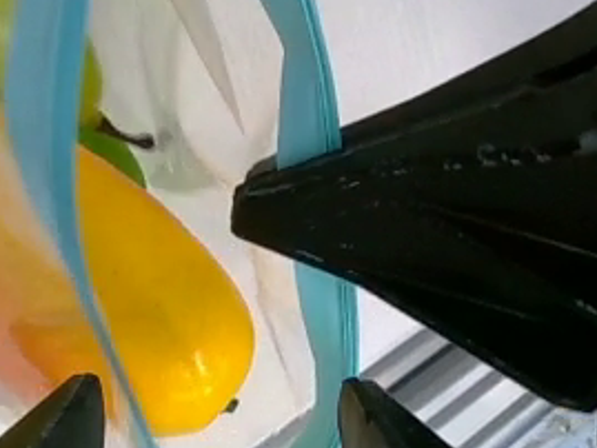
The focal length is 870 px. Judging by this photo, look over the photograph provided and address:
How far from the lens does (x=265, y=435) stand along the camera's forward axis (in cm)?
39.3

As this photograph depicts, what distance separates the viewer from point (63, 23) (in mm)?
171

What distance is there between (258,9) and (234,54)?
0.02 m

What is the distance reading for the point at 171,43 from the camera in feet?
1.09

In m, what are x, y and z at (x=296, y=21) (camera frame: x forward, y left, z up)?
(0.159, 0.001, 0.036)

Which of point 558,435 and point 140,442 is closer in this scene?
point 140,442

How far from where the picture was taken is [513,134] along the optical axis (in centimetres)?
14.3

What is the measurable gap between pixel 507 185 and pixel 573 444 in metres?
0.43

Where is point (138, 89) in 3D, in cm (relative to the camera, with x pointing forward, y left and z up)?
(32.7, 6.1, 5.0)

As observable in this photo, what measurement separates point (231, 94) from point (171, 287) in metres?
0.18

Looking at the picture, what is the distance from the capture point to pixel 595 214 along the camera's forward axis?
15.0 centimetres

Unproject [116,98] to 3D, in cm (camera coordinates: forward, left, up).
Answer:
(32.2, 6.8, 4.6)

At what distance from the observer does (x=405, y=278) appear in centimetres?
17.3

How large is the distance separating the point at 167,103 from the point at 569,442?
341 millimetres

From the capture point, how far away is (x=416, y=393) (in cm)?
44.8

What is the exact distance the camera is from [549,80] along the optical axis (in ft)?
0.48

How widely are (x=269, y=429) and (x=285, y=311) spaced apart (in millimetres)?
57

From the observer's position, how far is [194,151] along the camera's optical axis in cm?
34.5

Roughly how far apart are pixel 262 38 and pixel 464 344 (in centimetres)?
21.5

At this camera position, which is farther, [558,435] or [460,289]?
[558,435]
